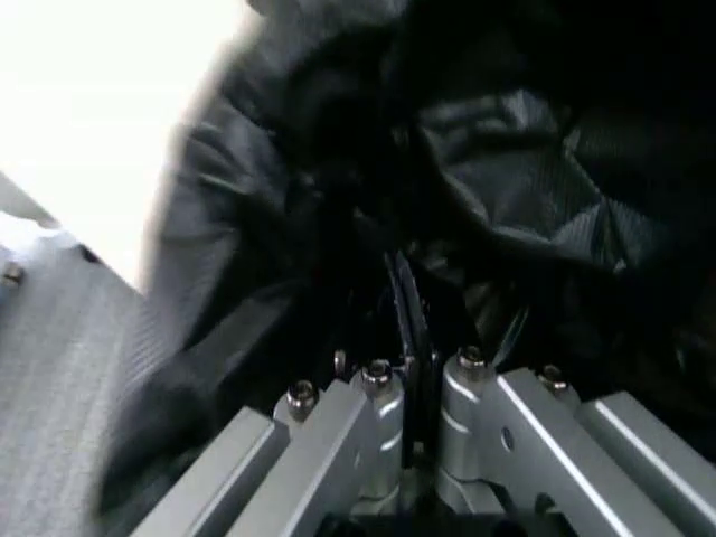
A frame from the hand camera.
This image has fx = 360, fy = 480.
Please give distance of point (95, 125) from point (90, 376). Report lengths in millimeters. Leave out the unit.
517
Say the depth of point (39, 145). Report lengths in millimeters. Leave out the unit.
402
Give the depth of point (33, 85) relative to the camera. Report lengths in millimeters. Leave out the unit.
350
Compared with point (26, 422), is point (95, 125) farther from the camera? (yes/no)
no
ok so point (90, 376) and point (37, 295), which one is further away from the camera in this shot
point (37, 295)
How far away does point (138, 46) sit from the point where this was shot in millimeters? Leave out the unit.
316
